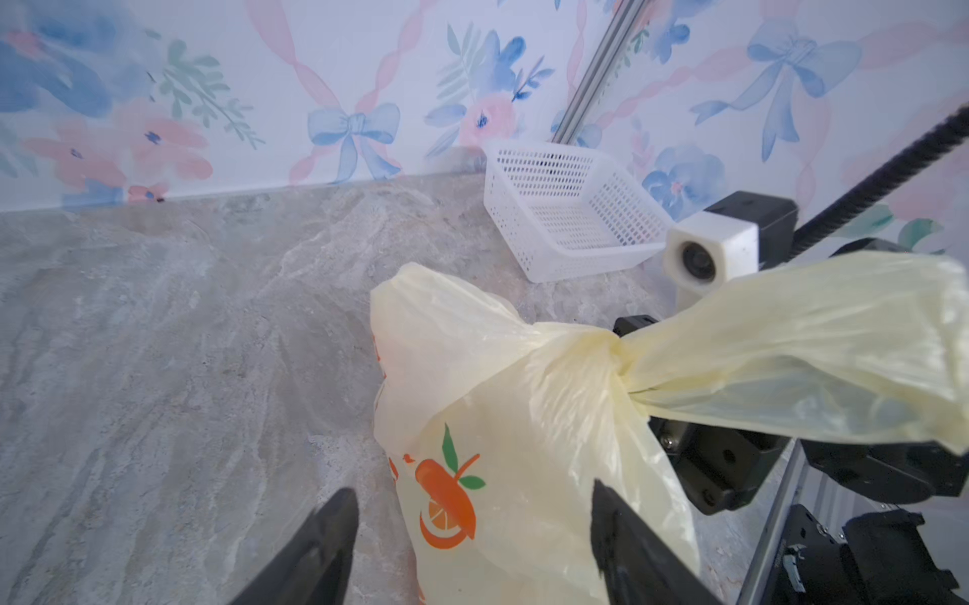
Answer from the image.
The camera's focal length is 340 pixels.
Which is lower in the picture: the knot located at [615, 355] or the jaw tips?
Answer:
The jaw tips
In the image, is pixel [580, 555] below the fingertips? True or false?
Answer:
True
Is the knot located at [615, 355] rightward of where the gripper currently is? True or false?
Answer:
True
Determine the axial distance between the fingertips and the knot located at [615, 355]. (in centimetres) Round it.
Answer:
6
